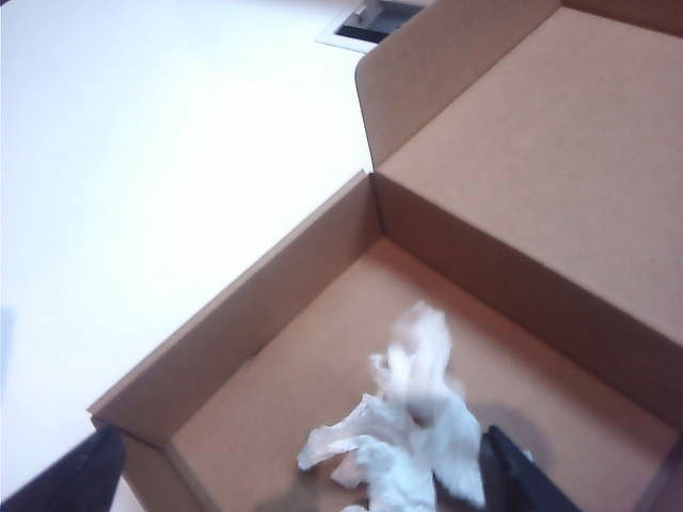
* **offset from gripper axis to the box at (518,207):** 8.8 centimeters right / 2.1 centimeters down
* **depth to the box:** 23.4 centimeters
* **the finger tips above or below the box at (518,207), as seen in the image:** below
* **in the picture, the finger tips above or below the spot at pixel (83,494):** above
